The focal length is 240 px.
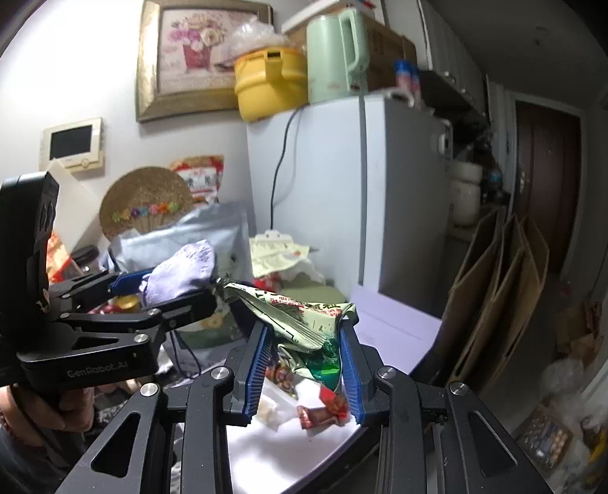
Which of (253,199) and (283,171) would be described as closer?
(283,171)

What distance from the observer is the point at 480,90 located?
126.4 centimetres

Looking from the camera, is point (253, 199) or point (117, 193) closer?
point (117, 193)

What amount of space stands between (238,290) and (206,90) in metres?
0.766

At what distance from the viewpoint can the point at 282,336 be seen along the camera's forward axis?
4.28 inches

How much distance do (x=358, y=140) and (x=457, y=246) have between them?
789 millimetres

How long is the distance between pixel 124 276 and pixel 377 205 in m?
0.415

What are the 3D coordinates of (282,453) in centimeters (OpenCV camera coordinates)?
(-3.0, 27.6, 24.0)

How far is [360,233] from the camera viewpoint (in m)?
0.498

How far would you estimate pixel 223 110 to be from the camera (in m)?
0.707

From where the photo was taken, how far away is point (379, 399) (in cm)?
6.4

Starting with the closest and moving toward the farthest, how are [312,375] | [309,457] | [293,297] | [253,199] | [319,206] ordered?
1. [312,375]
2. [309,457]
3. [293,297]
4. [319,206]
5. [253,199]

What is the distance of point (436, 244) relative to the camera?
2.353 ft

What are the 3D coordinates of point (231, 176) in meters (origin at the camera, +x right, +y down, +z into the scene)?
(-0.242, -0.238, 0.768)

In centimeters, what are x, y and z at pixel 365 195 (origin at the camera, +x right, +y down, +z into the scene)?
(12.0, -10.1, 46.0)

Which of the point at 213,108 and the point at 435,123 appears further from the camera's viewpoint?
the point at 213,108

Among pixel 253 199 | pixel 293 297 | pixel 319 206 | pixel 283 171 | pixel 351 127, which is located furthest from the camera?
pixel 253 199

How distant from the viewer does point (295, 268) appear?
0.595 m

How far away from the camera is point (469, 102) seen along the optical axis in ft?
3.606

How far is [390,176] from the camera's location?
0.421 metres

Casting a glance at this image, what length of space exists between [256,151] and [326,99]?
0.311 metres

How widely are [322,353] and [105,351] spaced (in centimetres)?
10.1

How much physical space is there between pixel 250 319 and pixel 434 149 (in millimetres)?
624
